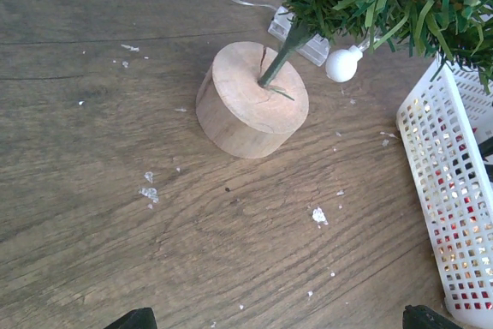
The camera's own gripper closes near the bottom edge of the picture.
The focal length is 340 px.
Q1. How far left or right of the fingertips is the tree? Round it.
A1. 7 centimeters to the right

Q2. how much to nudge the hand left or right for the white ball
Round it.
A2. 3 centimeters to the right

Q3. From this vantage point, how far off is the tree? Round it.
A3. 19 centimeters

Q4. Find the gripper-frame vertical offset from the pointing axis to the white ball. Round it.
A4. 7 centimeters up

